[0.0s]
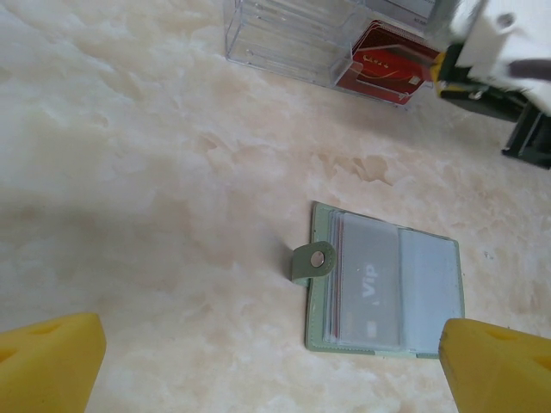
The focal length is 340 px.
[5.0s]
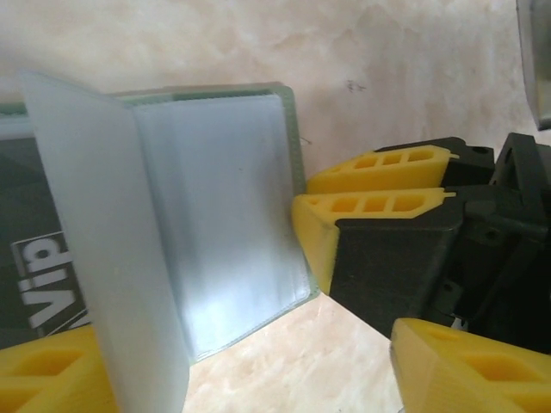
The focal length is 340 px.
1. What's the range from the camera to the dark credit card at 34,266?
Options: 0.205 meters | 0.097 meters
0.097 meters
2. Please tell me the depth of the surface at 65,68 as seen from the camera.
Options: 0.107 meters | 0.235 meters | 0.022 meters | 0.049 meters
0.107 meters
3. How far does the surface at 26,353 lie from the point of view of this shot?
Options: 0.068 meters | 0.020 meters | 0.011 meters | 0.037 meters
0.068 meters
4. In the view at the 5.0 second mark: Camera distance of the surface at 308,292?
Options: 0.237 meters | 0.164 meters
0.164 meters
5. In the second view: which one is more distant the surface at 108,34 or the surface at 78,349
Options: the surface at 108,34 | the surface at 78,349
the surface at 108,34
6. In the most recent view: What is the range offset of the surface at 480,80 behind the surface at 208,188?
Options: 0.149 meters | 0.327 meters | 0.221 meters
0.149 meters
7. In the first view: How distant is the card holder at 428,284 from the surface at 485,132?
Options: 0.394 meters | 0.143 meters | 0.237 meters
0.237 meters
